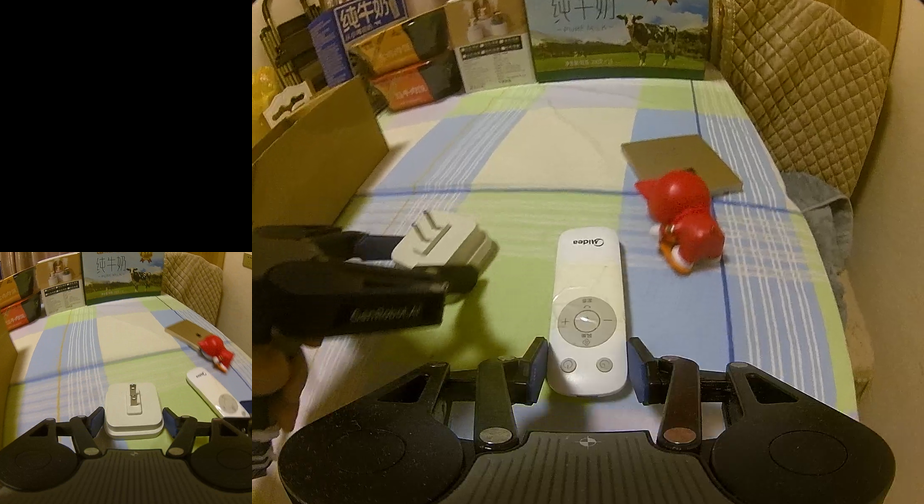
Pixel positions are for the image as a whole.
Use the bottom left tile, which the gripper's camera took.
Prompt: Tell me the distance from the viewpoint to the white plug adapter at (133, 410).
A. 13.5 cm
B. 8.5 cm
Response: A

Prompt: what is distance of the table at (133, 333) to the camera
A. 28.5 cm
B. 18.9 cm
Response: A

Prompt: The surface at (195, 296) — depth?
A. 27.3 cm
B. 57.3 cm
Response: B

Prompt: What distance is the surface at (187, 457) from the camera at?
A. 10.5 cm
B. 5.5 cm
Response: B

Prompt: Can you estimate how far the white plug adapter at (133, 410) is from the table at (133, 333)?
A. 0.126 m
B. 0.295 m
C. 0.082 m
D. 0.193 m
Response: D

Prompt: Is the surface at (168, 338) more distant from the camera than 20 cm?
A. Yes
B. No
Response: A

